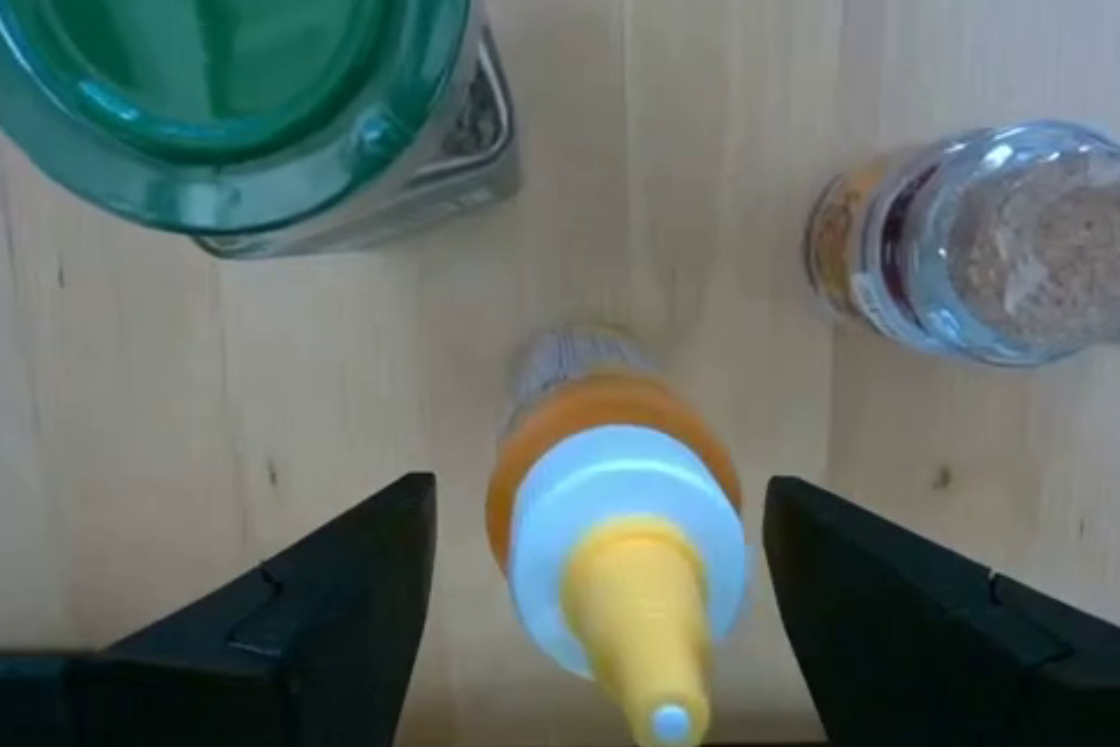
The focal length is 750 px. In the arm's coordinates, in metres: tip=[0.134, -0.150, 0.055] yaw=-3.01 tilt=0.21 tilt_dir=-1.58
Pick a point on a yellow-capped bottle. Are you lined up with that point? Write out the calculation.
Yellow-capped bottle: at (611, 495)
Spot straight below the gripper: (598, 507)
Error right in the picture ≈ -0.002 m
Error up in the picture ≈ 0.011 m
Picture right, in the arm's axes = (cos(yaw), sin(yaw)) = (cos(-3.01), sin(-3.01)) = (-0.991, -0.131)
Picture up, in the arm's axes = (-sin(yaw), cos(yaw)) = (0.131, -0.991)
Move = error right × picture right + error up × picture up = -0.002 × (-0.991, -0.131) + 0.011 × (0.131, -0.991) = (0.003, -0.011) m
Target = tip + move = (0.134, -0.150) + (0.003, -0.011) = (0.137, -0.161) m
Distance to move = √(0.003² + (-0.011)²) = 0.011 m
Lined up (within 0.02 m)? 0.011 < 0.02, so yes
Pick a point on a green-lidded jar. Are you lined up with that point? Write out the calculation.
Green-lidded jar: at (251, 91)
Spot straight below the gripper: (598, 507)
Error right in the picture ≈ -0.033 m
Error up in the picture ≈ 0.049 m
Picture right, in the arm's axes = (cos(yaw), sin(yaw)) = (cos(-3.01), sin(-3.01)) = (-0.991, -0.131)
Picture up, in the arm's axes = (-sin(yaw), cos(yaw)) = (0.131, -0.991)
Move = error right × picture right + error up × picture up = -0.033 × (-0.991, -0.131) + 0.049 × (0.131, -0.991) = (0.039, -0.044) m
Target = tip + move = (0.134, -0.150) + (0.039, -0.044) = (0.173, -0.194) m
Distance to move = √(0.039² + (-0.044)²) = 0.059 m
Lined up (within 0.02 m)? 0.059 ≥ 0.02, so no
